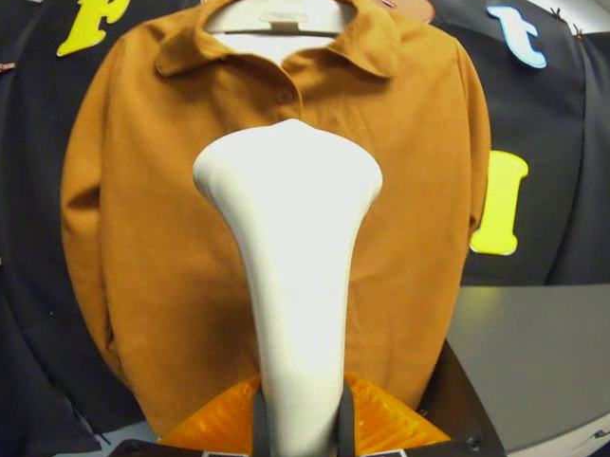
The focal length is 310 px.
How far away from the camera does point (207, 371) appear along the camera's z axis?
279mm

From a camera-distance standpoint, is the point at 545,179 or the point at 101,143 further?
the point at 545,179

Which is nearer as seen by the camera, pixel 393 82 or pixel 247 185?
pixel 247 185

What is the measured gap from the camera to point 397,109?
9.88 inches

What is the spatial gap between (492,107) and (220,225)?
75.0 centimetres

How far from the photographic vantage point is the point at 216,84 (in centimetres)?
24.6

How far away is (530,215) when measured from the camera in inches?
27.75

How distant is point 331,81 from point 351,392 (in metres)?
0.261

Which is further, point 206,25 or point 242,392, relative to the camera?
point 206,25

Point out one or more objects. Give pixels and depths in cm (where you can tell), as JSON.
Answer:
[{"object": "white hanger", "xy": [279, 9]}, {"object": "grey cabinet", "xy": [565, 349]}, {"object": "brown-orange collared shirt", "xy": [147, 207], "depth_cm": 26.6}, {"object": "white garment steamer", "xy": [293, 274], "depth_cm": 11.3}]

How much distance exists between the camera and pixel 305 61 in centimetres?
23.8

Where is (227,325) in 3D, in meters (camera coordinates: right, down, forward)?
(-0.076, 0.107, 0.281)

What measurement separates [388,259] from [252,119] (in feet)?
0.603

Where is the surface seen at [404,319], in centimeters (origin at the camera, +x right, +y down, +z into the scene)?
(9.4, 9.7, 27.1)

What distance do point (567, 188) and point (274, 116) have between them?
3.023 ft

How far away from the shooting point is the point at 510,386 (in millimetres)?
191

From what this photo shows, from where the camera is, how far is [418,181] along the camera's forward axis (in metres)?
0.257

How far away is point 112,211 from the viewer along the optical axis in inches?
10.38
